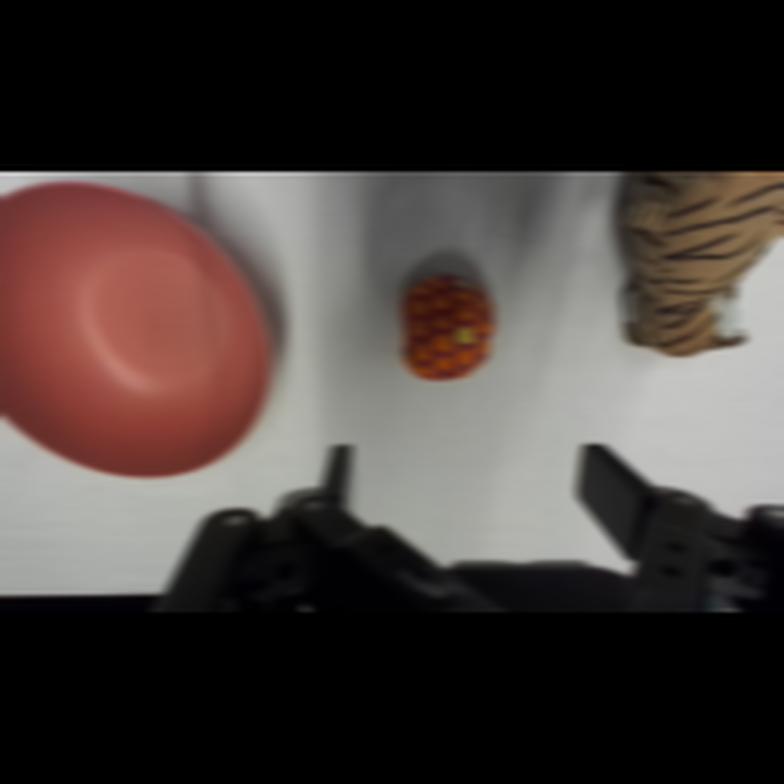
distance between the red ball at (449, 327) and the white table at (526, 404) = 4.4 in.
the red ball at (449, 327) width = 2.1 in.
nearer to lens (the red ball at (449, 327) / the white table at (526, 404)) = The red ball.
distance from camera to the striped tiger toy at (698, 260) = 8.8 in.
